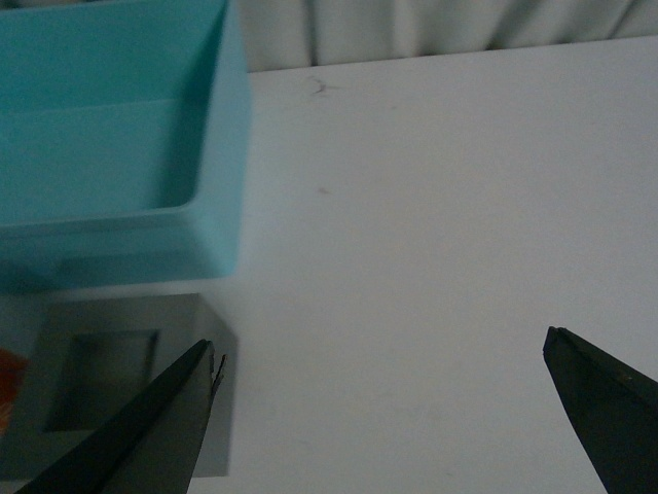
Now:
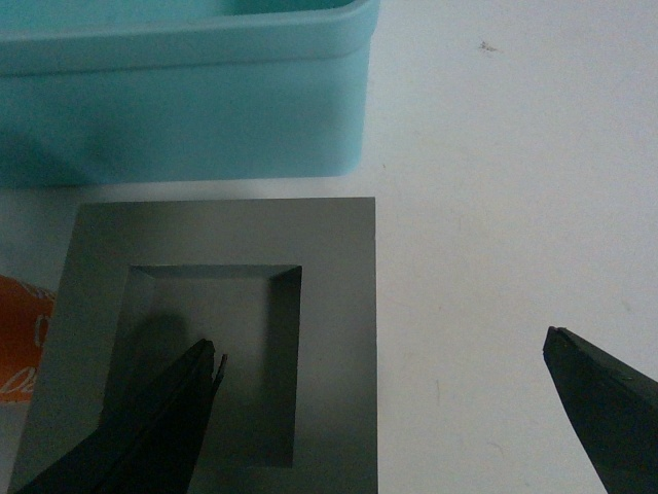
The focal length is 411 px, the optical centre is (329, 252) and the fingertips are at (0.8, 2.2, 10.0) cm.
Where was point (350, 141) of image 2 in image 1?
[218, 258]
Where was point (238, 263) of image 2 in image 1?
[129, 330]
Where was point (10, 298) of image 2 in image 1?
[2, 360]
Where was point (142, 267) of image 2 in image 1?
[79, 335]
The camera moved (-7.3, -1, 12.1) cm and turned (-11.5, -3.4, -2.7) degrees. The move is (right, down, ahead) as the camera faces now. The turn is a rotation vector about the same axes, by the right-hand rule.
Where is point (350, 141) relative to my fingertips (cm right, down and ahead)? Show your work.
Match in image 1: (218, 258)
Lens distortion: small
Without the rotation = (218, 258) rotated by (11.5, 3.4, 2.7) degrees = (244, 170)
Disparity in x = 244 - 350 = -106 px
Pixels from centre = 244 - 329 = -85 px
Depth = (focal length × move right - pixels from centre × move ahead) / disparity = (411 × (-7.3) - (-85) × 12.1) / (-106) = (-3000.3 - (-1028.5)) / (-106) = -1971.8 / (-106) = 18.6 cm
Right of the camera = (x - centre x) × depth / focal length = (350 - 329) × 18.6 / 411 = 1.0 cm
Down from the camera = (y - centre y) × depth / focal length = (141 - 252) × 18.6 / 411 = -5.0 cm
From the fingertips = (right, down, depth) - fingertips = (1.0, -5.0, 18.6) - (0.8, 2.2, 10.0) = (0.2, -7.2, 8.6) cm
Is that point where the fingertips would close? no
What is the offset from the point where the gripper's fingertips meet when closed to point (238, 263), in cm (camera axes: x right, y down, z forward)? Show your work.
Match in image 1: (129, 330)
Lens distortion: small
Without the rotation = (129, 330) rotated by (11.5, 3.4, 2.7) degrees = (160, 237)
Disparity in x = 160 - 238 = -78 px
Pixels from centre = 160 - 329 = -169 px
Depth = (focal length × move right - pixels from centre × move ahead) / disparity = (411 × (-7.3) - (-169) × 12.1) / (-78) = (-3000.3 - (-2044.9)) / (-78) = -955.4 / (-78) = 12.2 cm
Right of the camera = (x - centre x) × depth / focal length = (238 - 329) × 12.2 / 411 = -2.7 cm
Down from the camera = (y - centre y) × depth / focal length = (263 - 252) × 12.2 / 411 = 0.3 cm
From the fingertips = (right, down, depth) - fingertips = (-2.7, 0.3, 12.2) - (0.8, 2.2, 10.0) = (-3.5, -1.9, 2.2) cm
Is that point where the fingertips would close? no
